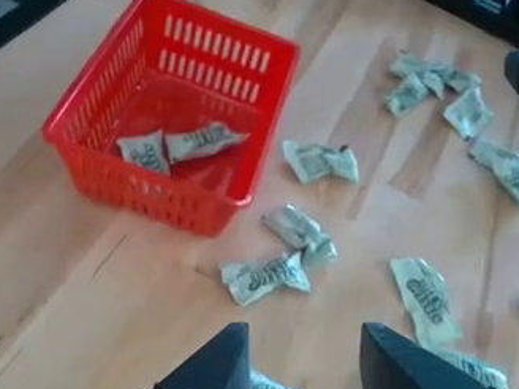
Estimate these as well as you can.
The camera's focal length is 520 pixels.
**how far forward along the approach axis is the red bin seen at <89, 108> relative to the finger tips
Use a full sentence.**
Looking down the gripper's axis, the fingertips are behind the red bin seen at <89, 108> by 21.6 cm.

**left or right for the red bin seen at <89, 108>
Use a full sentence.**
To center on the red bin seen at <89, 108>, the arm must translate left.

